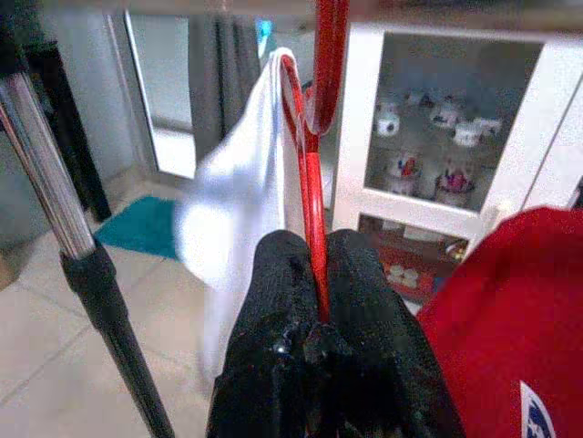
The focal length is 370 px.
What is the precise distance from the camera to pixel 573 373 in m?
0.22

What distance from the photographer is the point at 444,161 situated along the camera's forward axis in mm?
834

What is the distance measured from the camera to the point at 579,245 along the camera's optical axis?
221mm

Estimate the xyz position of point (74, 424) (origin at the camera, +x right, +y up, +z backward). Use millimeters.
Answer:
(-509, -489, -841)

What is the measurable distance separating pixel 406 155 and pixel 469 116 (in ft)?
0.52

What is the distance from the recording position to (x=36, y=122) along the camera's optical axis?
19.6cm

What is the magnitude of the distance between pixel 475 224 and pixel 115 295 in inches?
25.34

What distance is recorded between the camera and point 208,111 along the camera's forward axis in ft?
3.48

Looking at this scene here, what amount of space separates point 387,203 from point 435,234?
0.14 m

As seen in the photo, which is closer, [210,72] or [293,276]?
[293,276]

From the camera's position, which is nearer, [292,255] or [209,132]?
[292,255]

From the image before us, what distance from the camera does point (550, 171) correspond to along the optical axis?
0.60m

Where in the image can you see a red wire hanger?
(315, 210)

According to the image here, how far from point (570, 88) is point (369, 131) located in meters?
0.31

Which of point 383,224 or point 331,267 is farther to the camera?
point 383,224

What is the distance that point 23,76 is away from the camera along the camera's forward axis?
18.3 centimetres

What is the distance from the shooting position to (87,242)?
24.6cm

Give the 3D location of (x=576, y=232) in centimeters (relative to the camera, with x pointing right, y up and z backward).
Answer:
(17.4, -1.1, -22.3)
